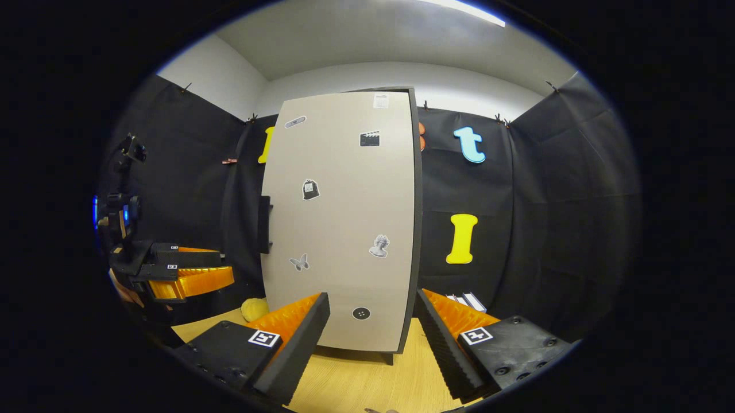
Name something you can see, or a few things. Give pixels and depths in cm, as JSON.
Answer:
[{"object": "door", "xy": [344, 229], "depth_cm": 37.4}, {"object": "handle", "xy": [265, 223], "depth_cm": 38.3}]

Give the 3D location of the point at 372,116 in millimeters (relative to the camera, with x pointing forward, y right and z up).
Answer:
(390, 8, 257)

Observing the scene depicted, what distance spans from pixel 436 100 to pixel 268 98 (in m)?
1.437

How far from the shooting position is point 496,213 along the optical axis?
884mm

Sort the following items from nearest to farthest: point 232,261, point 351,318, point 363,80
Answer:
point 351,318 < point 232,261 < point 363,80

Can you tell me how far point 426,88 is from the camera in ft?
3.573

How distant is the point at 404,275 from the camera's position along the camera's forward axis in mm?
357

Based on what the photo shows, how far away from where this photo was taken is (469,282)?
0.872 m

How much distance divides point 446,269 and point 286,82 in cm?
218.5

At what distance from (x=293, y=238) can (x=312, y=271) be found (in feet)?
0.313

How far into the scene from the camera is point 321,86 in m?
1.185

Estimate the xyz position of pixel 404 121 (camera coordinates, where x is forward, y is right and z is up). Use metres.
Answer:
(0.382, 0.084, 0.239)

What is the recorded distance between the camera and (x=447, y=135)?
0.937 meters

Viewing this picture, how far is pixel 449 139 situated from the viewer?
0.933 metres

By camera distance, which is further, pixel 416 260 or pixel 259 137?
pixel 259 137

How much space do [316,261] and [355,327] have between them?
0.679 ft

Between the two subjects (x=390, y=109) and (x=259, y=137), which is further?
(x=259, y=137)

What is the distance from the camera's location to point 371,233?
36.9cm
